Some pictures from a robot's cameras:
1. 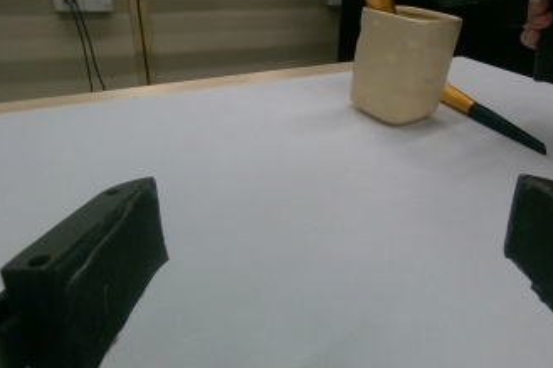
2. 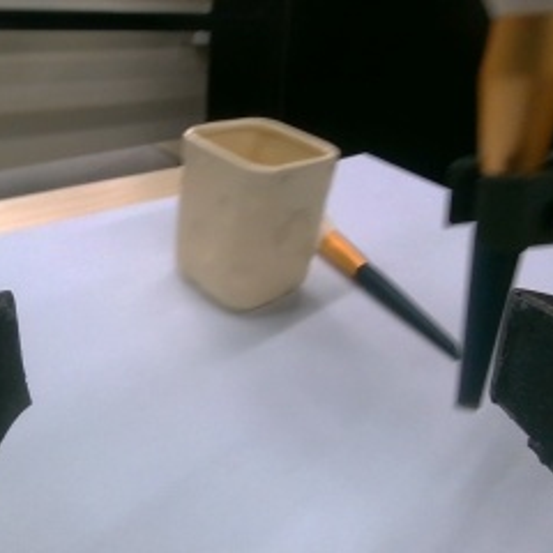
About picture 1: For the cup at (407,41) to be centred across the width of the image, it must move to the left.
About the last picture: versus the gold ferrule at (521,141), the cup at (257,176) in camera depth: farther
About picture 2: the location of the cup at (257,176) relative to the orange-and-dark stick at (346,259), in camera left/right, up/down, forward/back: 8.4 cm left, 4.4 cm up and 11.5 cm back
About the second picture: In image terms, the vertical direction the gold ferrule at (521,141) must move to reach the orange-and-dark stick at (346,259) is down.
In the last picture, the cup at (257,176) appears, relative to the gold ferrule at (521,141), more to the left.
